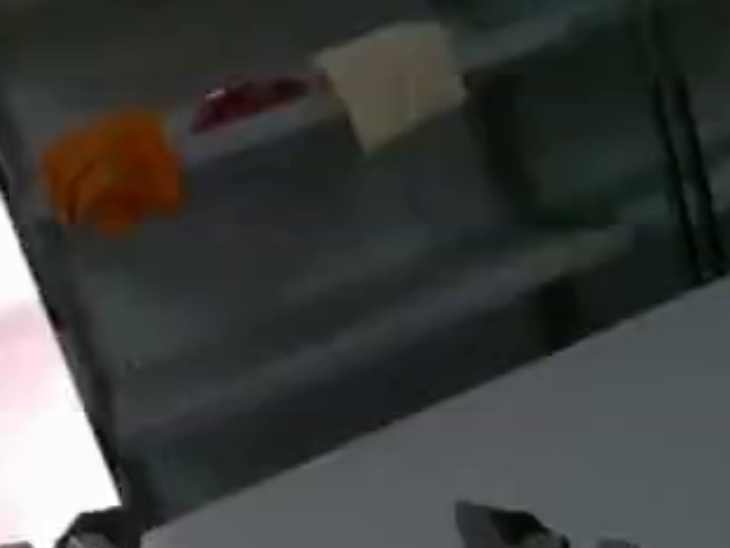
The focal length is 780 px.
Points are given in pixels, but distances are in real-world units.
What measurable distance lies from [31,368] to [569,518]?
1399 mm

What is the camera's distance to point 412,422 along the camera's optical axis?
638 millimetres

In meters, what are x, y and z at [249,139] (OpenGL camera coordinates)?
(-0.175, 0.198, -1.147)

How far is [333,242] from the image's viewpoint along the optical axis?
5.163ft

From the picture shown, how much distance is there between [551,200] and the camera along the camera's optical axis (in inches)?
64.92

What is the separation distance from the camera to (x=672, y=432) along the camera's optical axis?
1.656ft

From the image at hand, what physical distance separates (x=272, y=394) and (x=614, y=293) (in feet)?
2.459

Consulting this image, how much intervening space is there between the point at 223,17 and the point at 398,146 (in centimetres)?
42.8

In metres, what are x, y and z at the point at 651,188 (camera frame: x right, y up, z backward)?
(0.478, 0.142, -1.405)

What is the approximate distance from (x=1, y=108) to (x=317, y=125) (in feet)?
2.042

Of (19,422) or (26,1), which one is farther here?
(19,422)

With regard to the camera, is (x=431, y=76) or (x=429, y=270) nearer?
(x=431, y=76)

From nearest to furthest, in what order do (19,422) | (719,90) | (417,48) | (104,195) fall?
(104,195), (417,48), (19,422), (719,90)

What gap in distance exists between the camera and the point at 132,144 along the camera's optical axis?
1.061 m

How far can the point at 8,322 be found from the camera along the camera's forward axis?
1544mm

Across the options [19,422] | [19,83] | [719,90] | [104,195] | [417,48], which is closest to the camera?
[104,195]

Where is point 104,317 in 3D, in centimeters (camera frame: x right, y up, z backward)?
(-49.8, -8.2, -141.6)

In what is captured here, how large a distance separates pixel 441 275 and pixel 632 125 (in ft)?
1.432

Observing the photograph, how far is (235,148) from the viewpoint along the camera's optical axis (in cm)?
114.0

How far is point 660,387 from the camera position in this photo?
0.570m

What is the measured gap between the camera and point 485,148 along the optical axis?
5.504ft

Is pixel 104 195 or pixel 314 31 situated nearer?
pixel 104 195

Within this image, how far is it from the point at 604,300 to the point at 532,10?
56.2 centimetres
